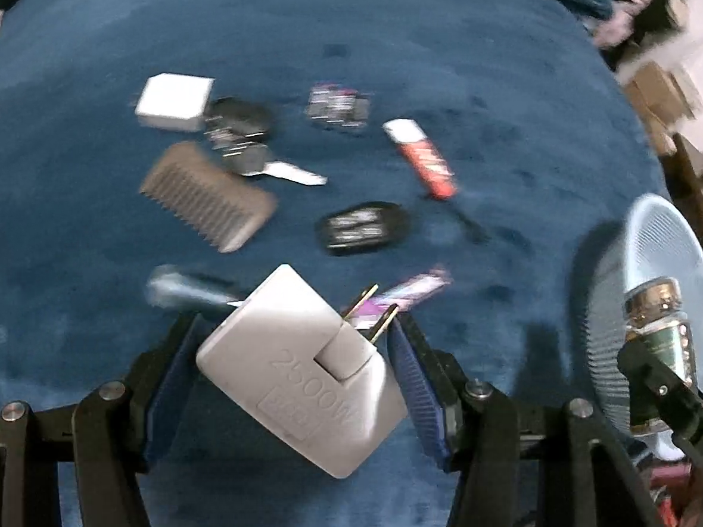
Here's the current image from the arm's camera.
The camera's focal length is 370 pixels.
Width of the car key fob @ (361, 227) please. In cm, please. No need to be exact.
Close to 3 cm.

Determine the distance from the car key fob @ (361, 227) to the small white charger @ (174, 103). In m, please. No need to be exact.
Straight line: 0.17 m.

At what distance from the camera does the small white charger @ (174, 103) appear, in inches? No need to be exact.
It's 10 in away.

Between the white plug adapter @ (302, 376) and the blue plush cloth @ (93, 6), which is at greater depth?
The blue plush cloth is more distant.

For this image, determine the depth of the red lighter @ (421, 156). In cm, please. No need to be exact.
Its depth is about 29 cm.

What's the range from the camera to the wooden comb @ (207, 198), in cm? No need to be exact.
That's 25 cm.

